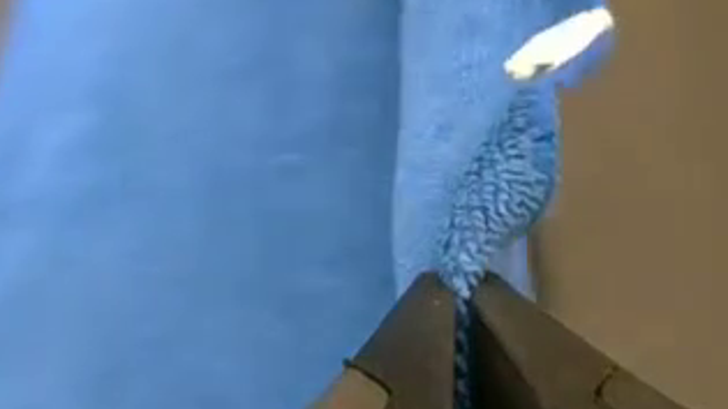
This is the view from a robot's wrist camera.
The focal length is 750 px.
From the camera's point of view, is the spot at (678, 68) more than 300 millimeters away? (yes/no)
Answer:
no
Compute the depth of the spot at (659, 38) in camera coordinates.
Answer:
About 25 centimeters from the camera.
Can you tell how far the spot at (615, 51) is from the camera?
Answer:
I'd say 25 centimeters.
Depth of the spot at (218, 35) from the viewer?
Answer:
Close to 27 centimeters.
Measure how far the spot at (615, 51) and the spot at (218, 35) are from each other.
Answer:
It's about 14 centimeters.
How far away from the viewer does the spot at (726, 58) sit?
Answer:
Somewhere near 24 centimeters.
